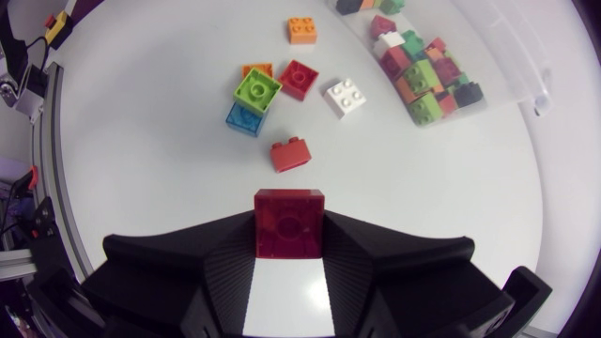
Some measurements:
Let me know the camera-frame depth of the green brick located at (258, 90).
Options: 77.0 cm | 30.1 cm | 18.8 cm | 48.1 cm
18.8 cm
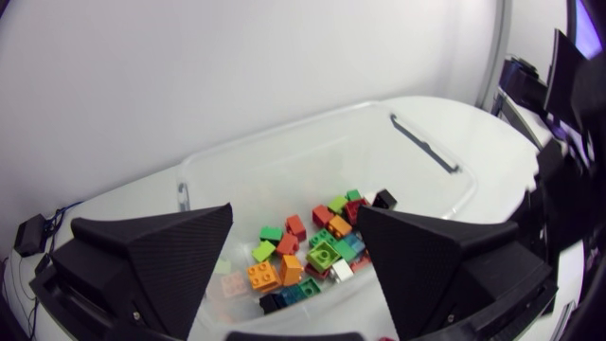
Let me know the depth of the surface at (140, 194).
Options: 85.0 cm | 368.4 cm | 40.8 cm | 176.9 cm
40.8 cm
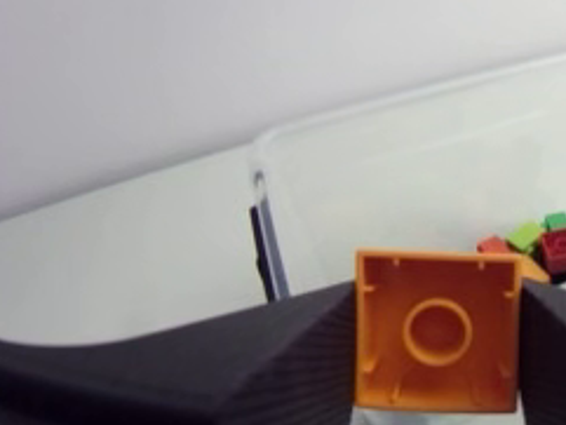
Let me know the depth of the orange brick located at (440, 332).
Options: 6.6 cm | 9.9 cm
9.9 cm
